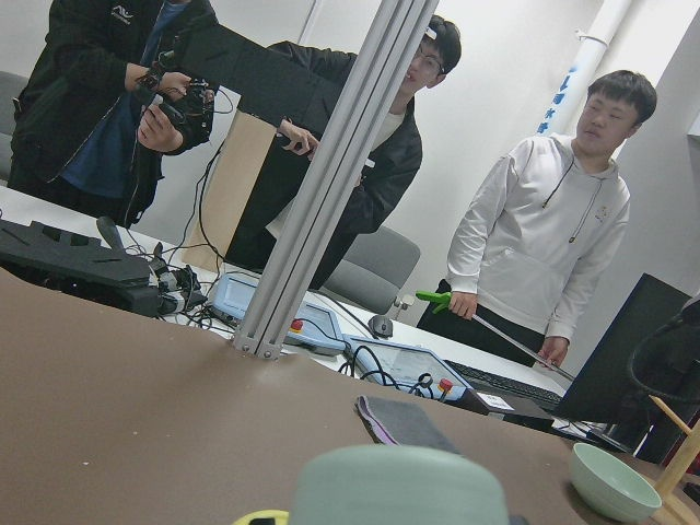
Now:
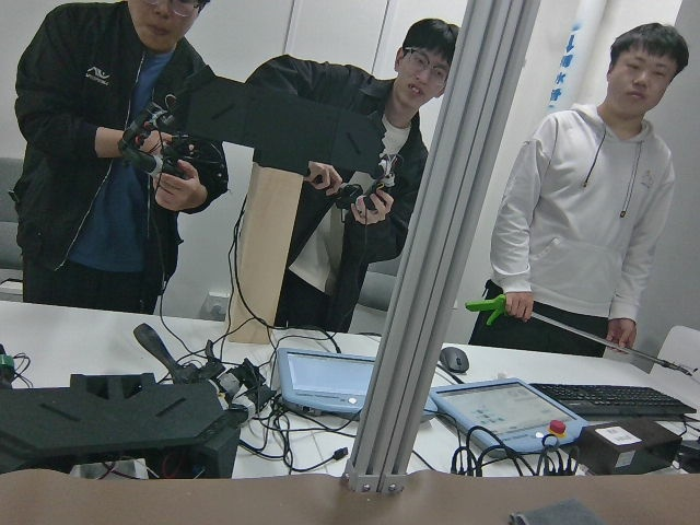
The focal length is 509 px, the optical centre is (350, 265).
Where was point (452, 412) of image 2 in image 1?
[355, 352]
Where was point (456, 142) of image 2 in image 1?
[362, 83]
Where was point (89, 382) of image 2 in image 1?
[45, 228]
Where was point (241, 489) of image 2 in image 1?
[144, 323]
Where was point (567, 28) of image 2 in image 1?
[564, 70]
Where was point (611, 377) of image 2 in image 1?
[522, 377]
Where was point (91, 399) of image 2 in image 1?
[43, 238]
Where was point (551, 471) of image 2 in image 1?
hidden
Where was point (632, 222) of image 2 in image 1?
[580, 250]
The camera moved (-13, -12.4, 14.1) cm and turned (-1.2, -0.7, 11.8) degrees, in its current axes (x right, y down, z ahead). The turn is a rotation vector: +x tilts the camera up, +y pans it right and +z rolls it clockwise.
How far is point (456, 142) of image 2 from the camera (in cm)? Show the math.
In image 1: (362, 83)
Lens distortion: small
Without the rotation = (362, 83) rotated by (1.2, 0.7, -11.8) degrees = (329, 72)
Parallax in x = 329 - 456 = -127 px
Pixels from centre = 329 - 350 = -21 px
Depth = (focal length × move right - pixels from centre × move ahead) / parallax = (509 × (-13) - (-21) × 14.1) / (-127) = (-6617 - (-296.1)) / (-127) = -6320.9 / (-127) = 49.8 cm
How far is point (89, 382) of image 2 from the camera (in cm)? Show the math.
In image 1: (45, 228)
Lens distortion: small
Without the rotation = (45, 228) rotated by (1.2, 0.7, -11.8) degrees = (51, 280)
Parallax in y = 280 - 382 = -102 px
Pixels from centre = 280 - 265 = 15 px
Depth = (focal length × move down - pixels from centre × move ahead) / parallax = (509 × (-12.4) - 15 × 14.1) / (-102) = (-6311.6 - 211.5) / (-102) = -6523.1 / (-102) = 64.0 cm
